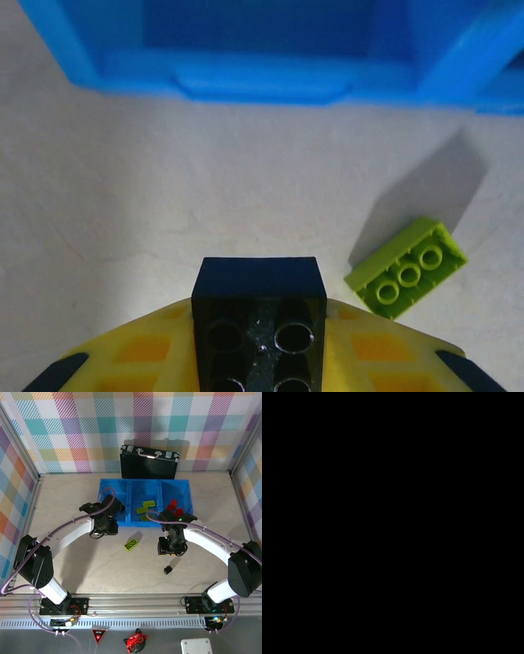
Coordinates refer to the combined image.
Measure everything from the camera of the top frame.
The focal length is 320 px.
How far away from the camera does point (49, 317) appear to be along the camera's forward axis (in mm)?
196

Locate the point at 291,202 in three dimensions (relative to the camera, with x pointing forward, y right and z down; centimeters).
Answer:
(19.6, 2.1, 0.3)

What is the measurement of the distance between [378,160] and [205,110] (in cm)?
10.8

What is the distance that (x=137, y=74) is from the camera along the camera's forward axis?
12.6cm

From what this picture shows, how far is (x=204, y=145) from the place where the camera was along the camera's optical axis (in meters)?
0.187

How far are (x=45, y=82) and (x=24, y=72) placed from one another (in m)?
0.012

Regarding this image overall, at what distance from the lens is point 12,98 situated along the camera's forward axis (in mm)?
175

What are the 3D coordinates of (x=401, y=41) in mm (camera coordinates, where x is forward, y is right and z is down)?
(144, 65, -71)

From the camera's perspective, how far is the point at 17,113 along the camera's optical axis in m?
0.176

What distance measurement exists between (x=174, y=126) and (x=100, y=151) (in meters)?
0.045

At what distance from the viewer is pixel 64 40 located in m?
0.105

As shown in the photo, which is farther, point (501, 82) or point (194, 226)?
point (194, 226)

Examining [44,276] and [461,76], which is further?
[44,276]

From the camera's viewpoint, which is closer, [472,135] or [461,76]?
[461,76]

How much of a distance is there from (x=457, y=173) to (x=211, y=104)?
0.516 ft

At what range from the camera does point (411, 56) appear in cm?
13.6

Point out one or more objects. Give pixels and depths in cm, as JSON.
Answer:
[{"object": "bin wall", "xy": [245, 77], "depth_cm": 13.1}, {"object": "gripped black brick", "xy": [258, 314], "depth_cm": 7.5}, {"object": "lime-green brick", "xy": [407, 267], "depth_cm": 18.5}]

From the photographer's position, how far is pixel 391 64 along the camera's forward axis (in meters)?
0.133
